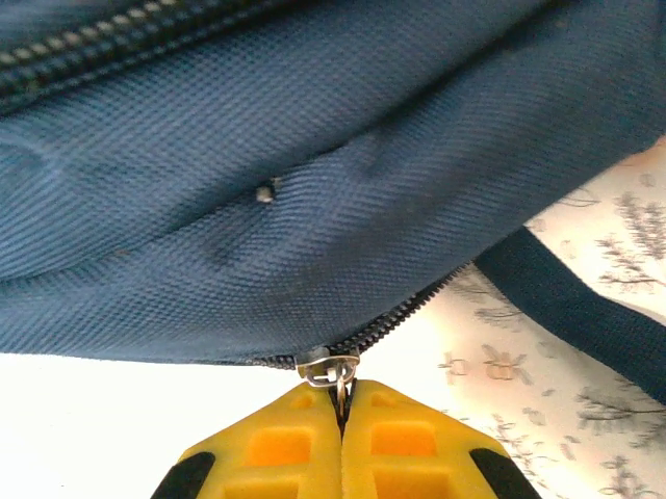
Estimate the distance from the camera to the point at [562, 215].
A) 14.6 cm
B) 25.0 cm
A
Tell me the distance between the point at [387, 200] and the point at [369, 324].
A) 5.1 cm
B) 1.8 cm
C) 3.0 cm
C
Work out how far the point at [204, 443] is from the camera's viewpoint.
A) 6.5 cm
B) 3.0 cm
A
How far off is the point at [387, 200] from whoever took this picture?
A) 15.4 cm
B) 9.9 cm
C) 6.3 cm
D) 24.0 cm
C
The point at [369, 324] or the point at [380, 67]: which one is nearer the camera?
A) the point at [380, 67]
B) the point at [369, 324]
A
